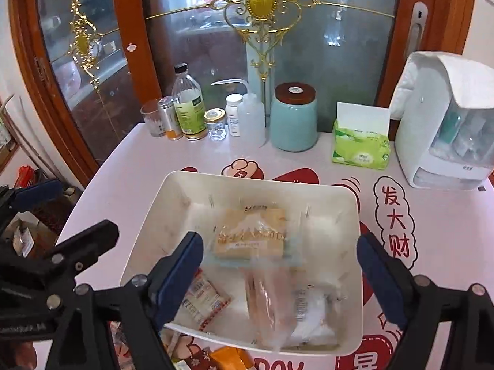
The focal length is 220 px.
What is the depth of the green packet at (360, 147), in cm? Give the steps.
Real span ≈ 7.6 cm
Edge pixels: (357, 166), (363, 131)
Apparent span = √((363 - 357)² + (166 - 131)²) = 36 px
Depth = focal length · real span / apparent span = 220 · 7.6 / 36 = 46.4 cm
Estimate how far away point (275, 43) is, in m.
0.440
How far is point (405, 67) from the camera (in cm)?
36.9
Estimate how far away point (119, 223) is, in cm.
37.1
